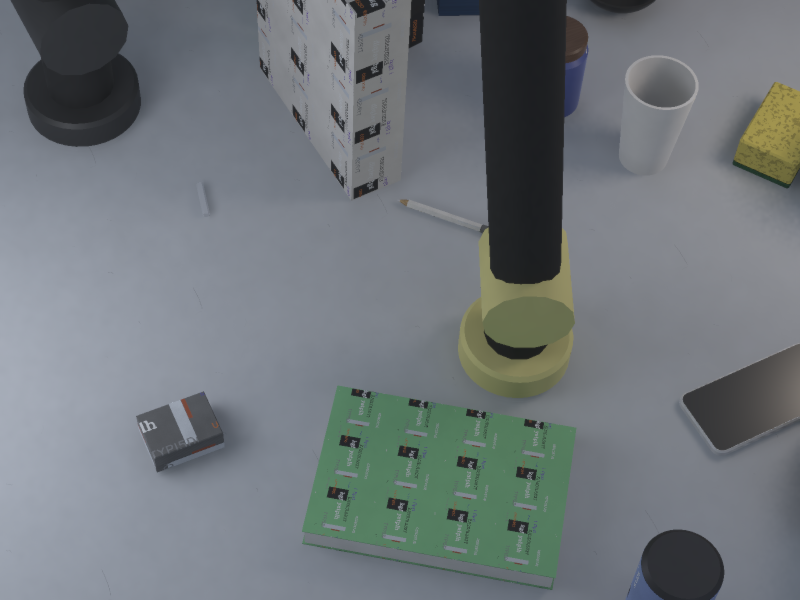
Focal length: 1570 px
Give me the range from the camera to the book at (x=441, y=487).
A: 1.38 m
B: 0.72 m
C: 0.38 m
A: 1.38 m
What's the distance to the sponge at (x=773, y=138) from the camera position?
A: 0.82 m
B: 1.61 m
B: 1.61 m
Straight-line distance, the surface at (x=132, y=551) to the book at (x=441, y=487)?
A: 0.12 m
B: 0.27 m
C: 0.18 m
B: 0.27 m
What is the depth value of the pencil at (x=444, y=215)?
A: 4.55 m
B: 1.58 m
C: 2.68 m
B: 1.58 m
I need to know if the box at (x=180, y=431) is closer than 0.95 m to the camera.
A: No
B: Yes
A: No
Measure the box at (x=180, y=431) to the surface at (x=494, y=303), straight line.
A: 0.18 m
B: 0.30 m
B: 0.30 m
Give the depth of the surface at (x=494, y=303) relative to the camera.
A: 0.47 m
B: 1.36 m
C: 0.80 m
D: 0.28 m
B: 1.36 m
